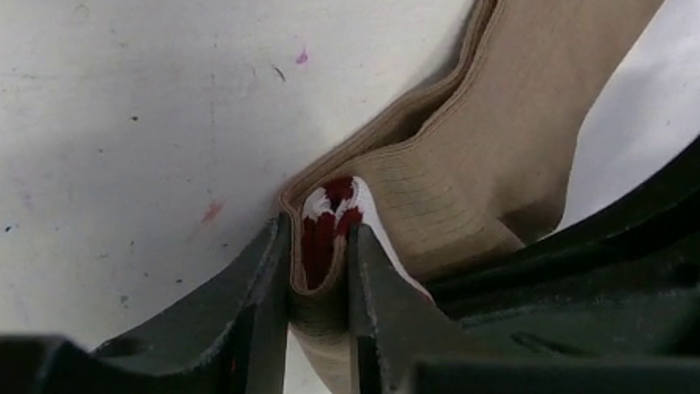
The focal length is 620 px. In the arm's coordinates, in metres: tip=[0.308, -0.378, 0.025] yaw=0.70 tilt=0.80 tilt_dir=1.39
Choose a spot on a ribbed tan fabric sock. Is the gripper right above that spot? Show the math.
Ribbed tan fabric sock: pixel (465, 161)
Spot straight below the gripper: (321, 234)
Offset right in the image: about 0.057 m
Offset up in the image: about 0.003 m
Image right, in the arm's axes = (cos(yaw), sin(yaw)) = (cos(0.70), sin(0.70)) = (0.765, 0.644)
Image up, in the arm's axes = (-sin(yaw), cos(yaw)) = (-0.644, 0.765)
Move = offset right * image right + offset up * image up = 0.057 * (0.765, 0.644) + 0.003 * (-0.644, 0.765) = (0.042, 0.039) m
Target = tip + move = (0.308, -0.378) + (0.042, 0.039) = (0.350, -0.339) m
Distance to move = sqrt(0.042^2 + 0.039^2) = 0.057 m
Lined up (within 0.02 m)? 0.057 >= 0.02, so no
